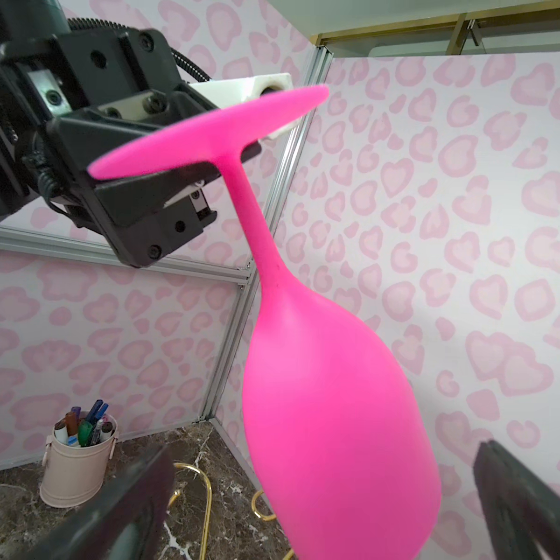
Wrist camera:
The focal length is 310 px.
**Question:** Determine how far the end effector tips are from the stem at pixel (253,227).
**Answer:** Approximately 0.073 metres

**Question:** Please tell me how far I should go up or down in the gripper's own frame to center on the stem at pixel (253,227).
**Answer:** Up by 0.054 metres

